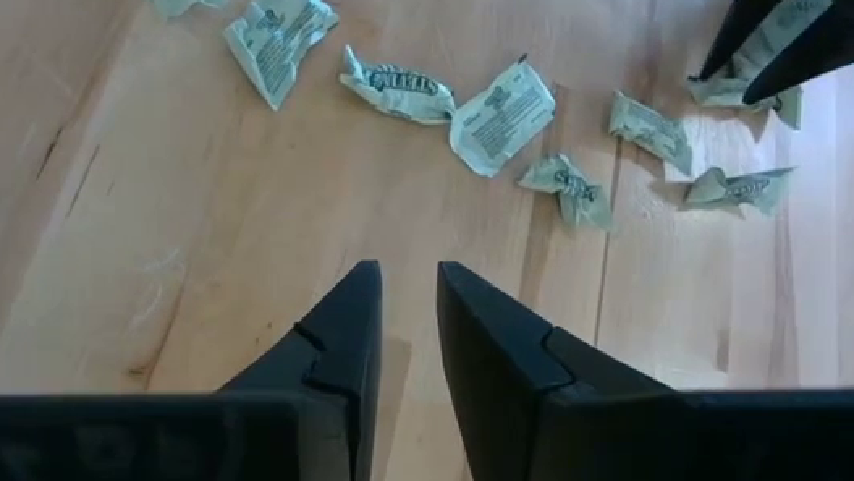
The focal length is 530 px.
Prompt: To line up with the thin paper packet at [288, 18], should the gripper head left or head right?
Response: left

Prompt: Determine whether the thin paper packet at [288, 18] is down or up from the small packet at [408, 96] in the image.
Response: up

